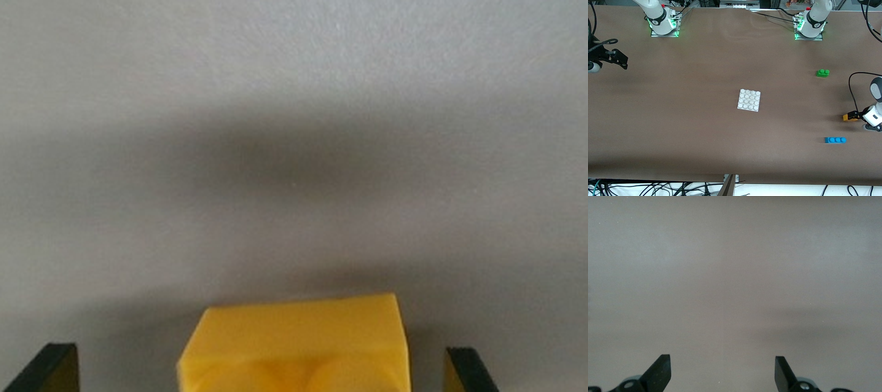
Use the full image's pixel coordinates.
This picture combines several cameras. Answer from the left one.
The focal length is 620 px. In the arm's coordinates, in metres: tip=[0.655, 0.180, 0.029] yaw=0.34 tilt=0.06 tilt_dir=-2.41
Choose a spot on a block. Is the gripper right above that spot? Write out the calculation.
Block: pixel (300, 391)
Spot straight below the gripper: (264, 359)
Gap right in the picture ≈ 0.010 m
Gap up in the picture ≈ -0.008 m
Picture right, in the arm's axes = (cos(yaw), sin(yaw)) = (cos(0.34), sin(0.34)) = (0.943, 0.333)
Picture up, in the arm's axes = (-sin(yaw), cos(yaw)) = (-0.333, 0.943)
Move = gap right × picture right + gap up × picture up = 0.010 × (0.943, 0.333) + (-0.008) × (-0.333, 0.943) = (0.012, -0.004) m
Target = tip + move = (0.655, 0.180) + (0.012, -0.004) = (0.667, 0.176) m
Distance to move = √(0.012² + (-0.004)²) = 0.013 m
Lined up (within 0.02 m)? 0.013 < 0.02, so yes
